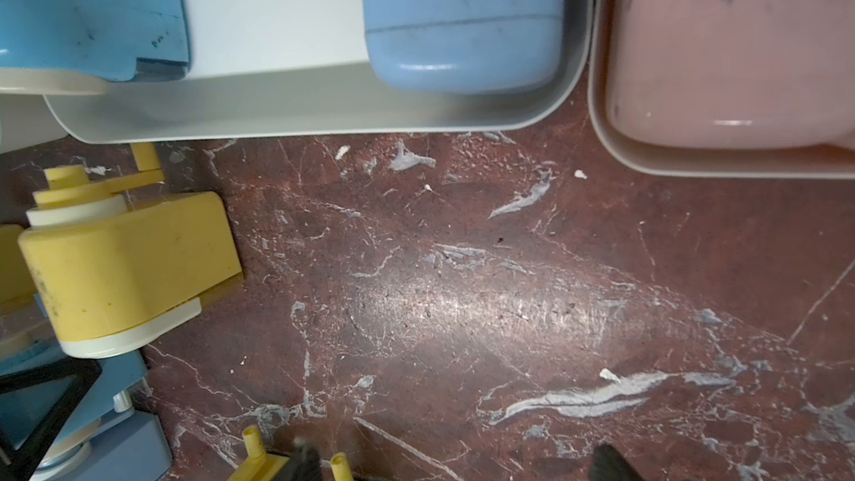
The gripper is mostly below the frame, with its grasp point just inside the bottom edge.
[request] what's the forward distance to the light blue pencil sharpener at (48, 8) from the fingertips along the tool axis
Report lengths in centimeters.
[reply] around 11 centimeters
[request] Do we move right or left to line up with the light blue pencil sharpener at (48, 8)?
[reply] left
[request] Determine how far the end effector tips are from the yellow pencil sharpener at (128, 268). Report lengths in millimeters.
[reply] around 189 millimeters
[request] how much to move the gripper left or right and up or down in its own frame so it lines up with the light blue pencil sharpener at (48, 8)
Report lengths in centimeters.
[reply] 16 centimeters left, 10 centimeters up
